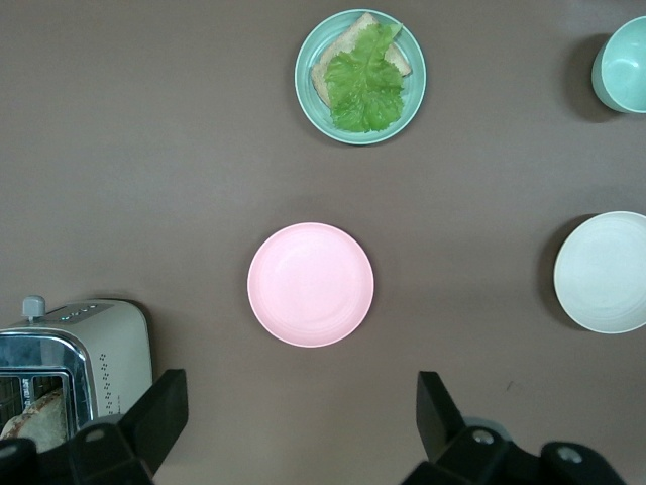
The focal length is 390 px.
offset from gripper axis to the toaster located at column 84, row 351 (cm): left by 28.7 and down by 9.3
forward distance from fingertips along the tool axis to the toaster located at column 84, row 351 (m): 0.304
